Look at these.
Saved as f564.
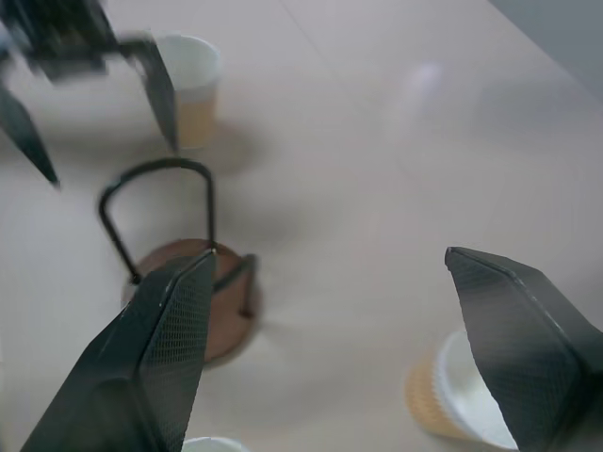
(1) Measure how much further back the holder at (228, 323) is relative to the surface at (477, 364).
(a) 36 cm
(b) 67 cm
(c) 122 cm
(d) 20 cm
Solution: d
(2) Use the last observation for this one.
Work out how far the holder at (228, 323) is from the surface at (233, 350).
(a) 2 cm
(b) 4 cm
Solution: a
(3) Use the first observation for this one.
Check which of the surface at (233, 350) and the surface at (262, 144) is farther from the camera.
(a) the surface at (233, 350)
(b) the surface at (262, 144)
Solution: b
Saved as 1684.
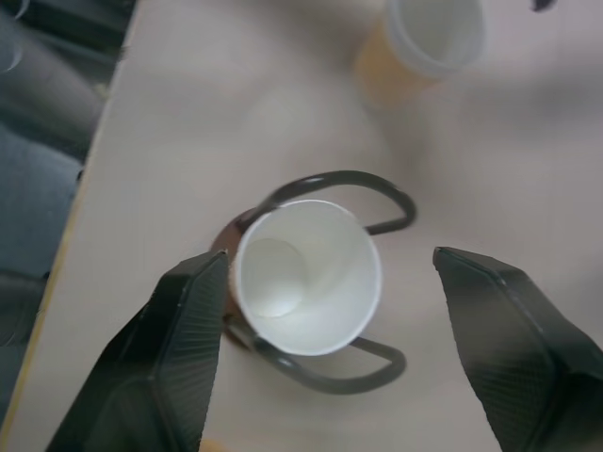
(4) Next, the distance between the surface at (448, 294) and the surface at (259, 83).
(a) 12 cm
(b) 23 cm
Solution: b
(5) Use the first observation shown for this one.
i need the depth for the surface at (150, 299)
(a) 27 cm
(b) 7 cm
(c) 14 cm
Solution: b
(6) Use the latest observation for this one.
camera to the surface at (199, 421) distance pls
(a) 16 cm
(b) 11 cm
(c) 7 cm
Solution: c
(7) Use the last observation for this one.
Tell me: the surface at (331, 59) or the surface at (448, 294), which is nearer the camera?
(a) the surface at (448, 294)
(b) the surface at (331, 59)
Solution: a
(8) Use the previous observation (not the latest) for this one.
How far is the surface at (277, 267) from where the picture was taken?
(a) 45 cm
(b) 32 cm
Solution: b
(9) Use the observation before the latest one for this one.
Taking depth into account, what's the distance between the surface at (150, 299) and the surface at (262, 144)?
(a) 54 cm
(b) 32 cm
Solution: b
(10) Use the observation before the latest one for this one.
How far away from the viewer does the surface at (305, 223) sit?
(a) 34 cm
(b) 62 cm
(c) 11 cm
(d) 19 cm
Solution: a
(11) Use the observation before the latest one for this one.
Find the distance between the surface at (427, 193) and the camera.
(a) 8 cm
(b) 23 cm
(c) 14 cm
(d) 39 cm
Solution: d
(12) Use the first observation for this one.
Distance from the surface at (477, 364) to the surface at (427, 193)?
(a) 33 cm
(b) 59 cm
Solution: a
